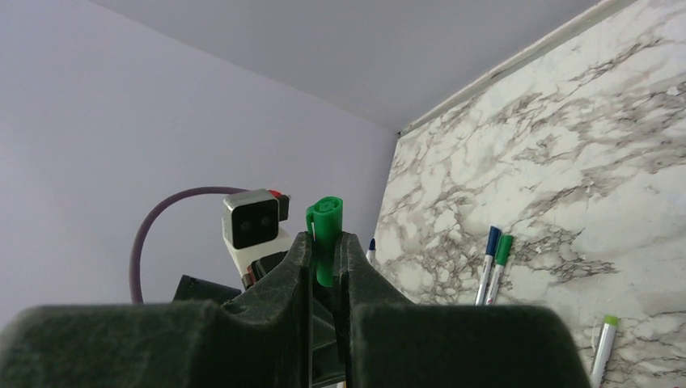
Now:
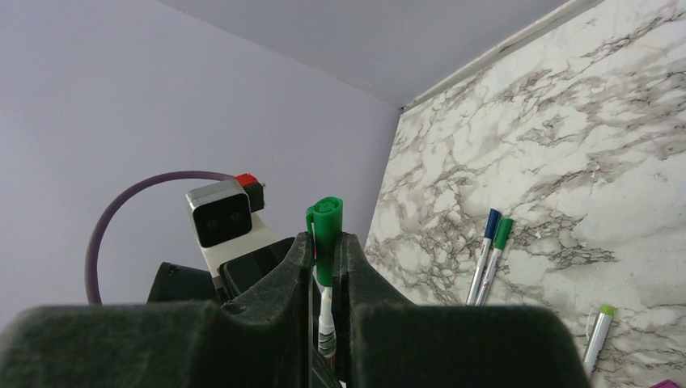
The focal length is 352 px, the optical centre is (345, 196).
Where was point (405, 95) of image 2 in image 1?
[402, 120]
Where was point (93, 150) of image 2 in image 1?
[97, 176]
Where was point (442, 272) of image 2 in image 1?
[445, 291]
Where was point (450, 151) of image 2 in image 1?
[448, 172]
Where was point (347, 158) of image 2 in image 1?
[346, 182]
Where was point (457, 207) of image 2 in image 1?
[457, 226]
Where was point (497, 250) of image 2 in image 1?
[499, 267]
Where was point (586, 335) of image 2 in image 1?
[592, 347]
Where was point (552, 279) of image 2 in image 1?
[555, 292]
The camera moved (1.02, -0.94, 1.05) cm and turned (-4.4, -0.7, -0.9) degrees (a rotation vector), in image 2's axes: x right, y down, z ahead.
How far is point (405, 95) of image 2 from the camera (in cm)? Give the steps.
Match in image 1: (402, 120)
Lens distortion: small
Without the rotation = (402, 120) rotated by (4.4, 0.7, 0.9) degrees = (409, 92)
Parallax in x = 409 − 405 = 4 px, too small to triangulate
Estimated depth ≈ 87.7 cm
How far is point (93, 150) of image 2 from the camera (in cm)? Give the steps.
Match in image 1: (97, 176)
Lens distortion: small
Without the rotation = (97, 176) rotated by (4.4, 0.7, 0.9) degrees = (102, 145)
Parallax in x = 102 − 93 = 9 px, too small to triangulate
Estimated depth ≈ 67.4 cm
